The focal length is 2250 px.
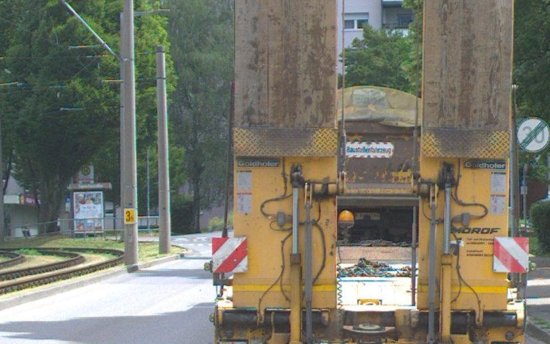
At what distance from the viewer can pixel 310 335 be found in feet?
57.9

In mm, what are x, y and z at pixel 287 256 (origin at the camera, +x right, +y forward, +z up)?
(94, 17784, -664)

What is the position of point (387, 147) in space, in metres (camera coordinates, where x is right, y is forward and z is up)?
(1.44, 28.77, 0.32)

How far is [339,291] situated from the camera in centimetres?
1772

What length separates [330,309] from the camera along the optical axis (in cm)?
1769

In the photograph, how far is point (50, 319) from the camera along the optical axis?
3000 centimetres

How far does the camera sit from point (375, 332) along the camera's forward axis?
18043 mm

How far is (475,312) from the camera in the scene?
17703 mm

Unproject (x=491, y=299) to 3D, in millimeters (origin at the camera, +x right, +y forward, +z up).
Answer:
(1704, 17734, -998)

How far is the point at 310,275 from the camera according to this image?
696 inches

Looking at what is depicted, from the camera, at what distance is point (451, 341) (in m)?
17.8

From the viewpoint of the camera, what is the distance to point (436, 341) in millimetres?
17881
